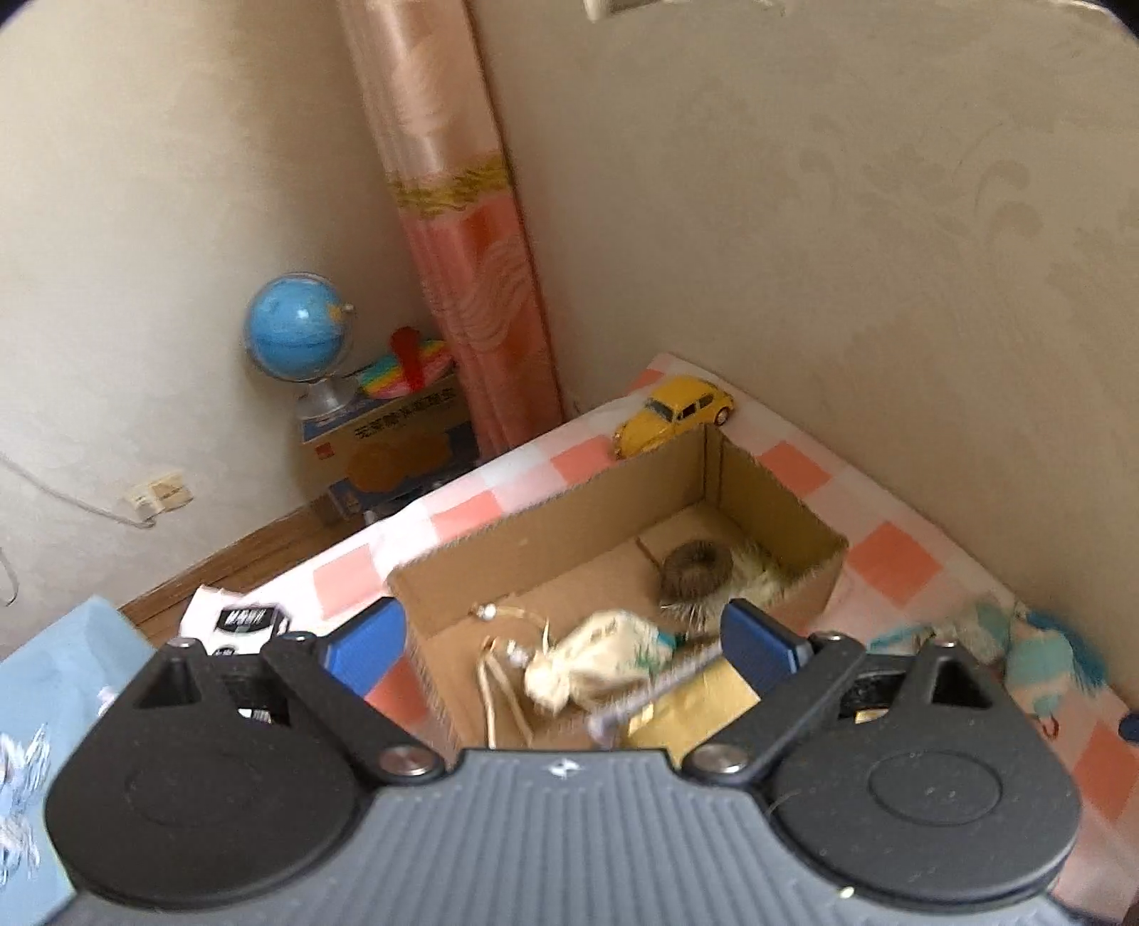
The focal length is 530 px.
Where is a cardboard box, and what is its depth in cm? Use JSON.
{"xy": [587, 551], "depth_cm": 35.3}
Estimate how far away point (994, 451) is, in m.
0.253
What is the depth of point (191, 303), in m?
0.849
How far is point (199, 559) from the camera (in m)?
1.132
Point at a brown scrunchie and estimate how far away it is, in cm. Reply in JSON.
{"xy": [697, 567], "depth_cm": 32.0}
